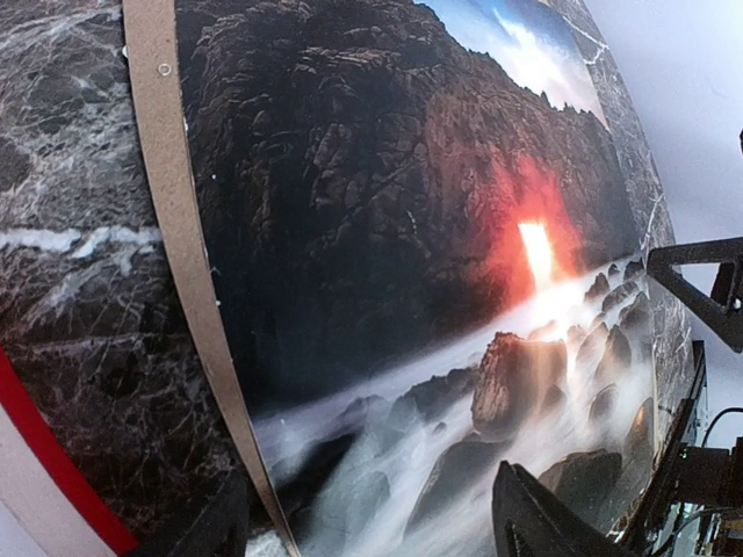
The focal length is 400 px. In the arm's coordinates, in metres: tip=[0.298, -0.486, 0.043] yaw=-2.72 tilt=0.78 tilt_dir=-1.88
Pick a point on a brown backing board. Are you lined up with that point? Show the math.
Brown backing board: pixel (148, 20)
Spot straight below the gripper: (329, 468)
Offset right in the image ≈ -0.066 m
Offset up in the image ≈ 0.138 m
Image right, in the arm's axes = (cos(yaw), sin(yaw)) = (cos(-2.72), sin(-2.72)) = (-0.912, -0.409)
Image up, in the arm's axes = (-sin(yaw), cos(yaw)) = (0.409, -0.912)
Move = offset right * image right + offset up * image up = -0.066 * (-0.912, -0.409) + 0.138 * (0.409, -0.912) = (0.117, -0.099) m
Goal = tip + move = (0.298, -0.486) + (0.117, -0.099) = (0.415, -0.585) m
Length of the move = sqrt(0.117^2 + (-0.099)^2) = 0.153 m
Lined up (within 0.02 m)? 0.153 >= 0.02, so no
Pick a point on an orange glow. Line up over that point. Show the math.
Orange glow: pixel (535, 238)
Spot straight below the gripper: (329, 468)
Offset right in the image ≈ 0.110 m
Offset up in the image ≈ 0.083 m
Image right, in the arm's axes = (cos(yaw), sin(yaw)) = (cos(-2.72), sin(-2.72)) = (-0.912, -0.409)
Image up, in the arm's axes = (-sin(yaw), cos(yaw)) = (0.409, -0.912)
Move = offset right * image right + offset up * image up = 0.110 * (-0.912, -0.409) + 0.083 * (0.409, -0.912) = (-0.066, -0.121) m
Goal = tip + move = (0.298, -0.486) + (-0.066, -0.121) = (0.232, -0.607) m
Length of the move = sqrt((-0.066)^2 + (-0.121)^2) = 0.138 m
Lined up to begin with (within 0.02 m)? 0.138 >= 0.02, so no
